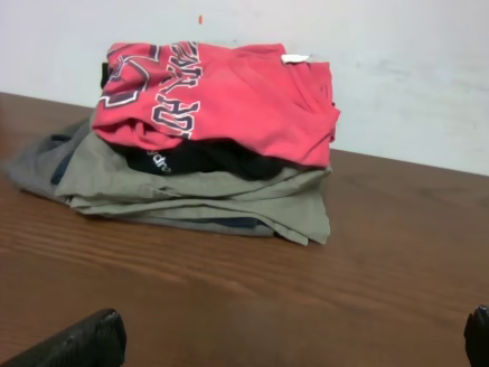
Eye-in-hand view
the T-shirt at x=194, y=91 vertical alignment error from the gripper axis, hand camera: Up by 8 millimetres
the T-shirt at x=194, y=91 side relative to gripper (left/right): Left
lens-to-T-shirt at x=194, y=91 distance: 365 millimetres
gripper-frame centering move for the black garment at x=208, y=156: Left by 89 millimetres, down by 51 millimetres
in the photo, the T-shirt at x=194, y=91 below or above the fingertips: Above
